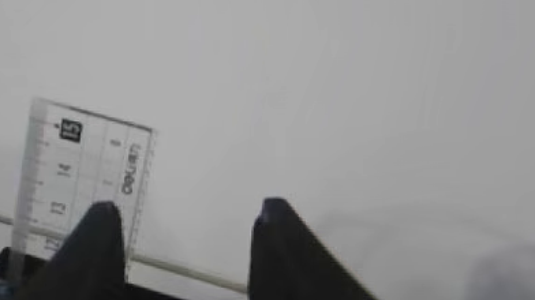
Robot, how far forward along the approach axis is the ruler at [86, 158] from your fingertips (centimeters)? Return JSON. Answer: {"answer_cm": 3.2}
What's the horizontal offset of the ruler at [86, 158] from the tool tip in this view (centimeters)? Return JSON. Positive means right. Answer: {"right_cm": -2.2}
